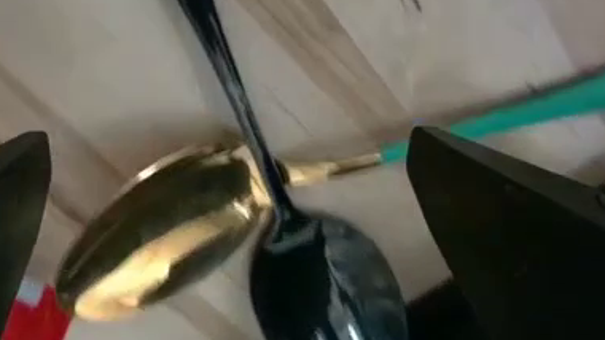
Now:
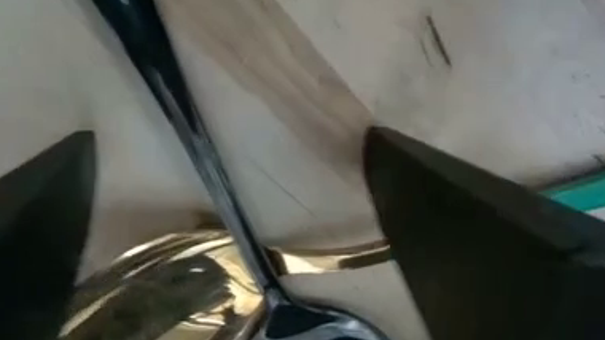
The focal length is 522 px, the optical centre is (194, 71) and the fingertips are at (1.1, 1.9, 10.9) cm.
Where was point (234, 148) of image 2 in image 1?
[252, 77]
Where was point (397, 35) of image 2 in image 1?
out of view
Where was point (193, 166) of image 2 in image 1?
[220, 90]
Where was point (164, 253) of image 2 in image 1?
[192, 163]
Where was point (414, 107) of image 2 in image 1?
[394, 44]
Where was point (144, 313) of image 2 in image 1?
[174, 216]
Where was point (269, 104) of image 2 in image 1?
[283, 40]
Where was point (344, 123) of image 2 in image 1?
[340, 57]
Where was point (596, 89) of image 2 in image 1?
[528, 31]
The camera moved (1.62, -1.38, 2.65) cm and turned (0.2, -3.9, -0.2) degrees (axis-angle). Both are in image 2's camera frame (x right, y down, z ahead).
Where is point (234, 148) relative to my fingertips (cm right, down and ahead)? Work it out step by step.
Same point in image 1: (252, 77)
Lens distortion: small
Corrected for the turn = (252, 77) rotated by (-0.2, 3.9, 0.2) degrees = (288, 79)
Disparity in y = 79 − 148 = -69 px
Pixels from centre = 79 − 71 = 8 px
Depth = (focal length × move down − pixels from centre × move ahead) / disparity = (522 × (-1.38) − 8 × 2.65) / (-69) = (-720.36 − 21.2) / (-69) = -741.56 / (-69) = 10.7 cm
Right of the camera = (x − centre x) × depth / focal length = (234 − 194) × 10.7 / 522 = 0.8 cm
Down from the camera = (y − centre y) × depth / focal length = (148 − 71) × 10.7 / 522 = 1.6 cm
From the fingertips = (right, down, depth) − fingertips = (0.8, 1.6, 10.7) − (1.1, 1.9, 10.9) = (-0.3, -0.3, -0.2) cm
Between the fingers? yes
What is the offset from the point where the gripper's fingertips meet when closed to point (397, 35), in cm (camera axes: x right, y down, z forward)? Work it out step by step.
Same point in image 1: out of view, so can't triangulate
Depth ≈ 10.0 cm
Right of the camera = (x − centre x) × depth / focal length = (397 − 194) × 10.0 / 522 = 3.9 cm
Down from the camera = (y − centre y) × depth / focal length = (35 − 71) × 10.0 / 522 = -0.7 cm
From the fingertips = (right, down, depth) − fingertips = (3.9, -0.7, 10.0) − (1.1, 1.9, 10.9) = (2.8, -2.6, -0.9) cm
Between the fingers? no
